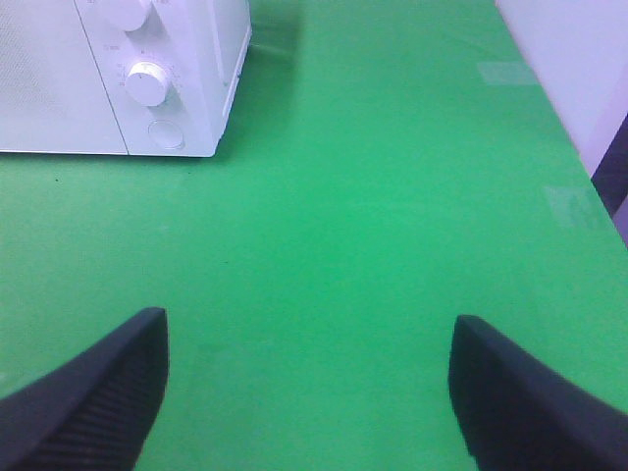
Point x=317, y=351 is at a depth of 372 mm.
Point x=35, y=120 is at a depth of 487 mm.
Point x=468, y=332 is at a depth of 113 mm.
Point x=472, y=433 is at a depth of 111 mm.
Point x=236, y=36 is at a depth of 605 mm.
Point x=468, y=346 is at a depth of 112 mm.
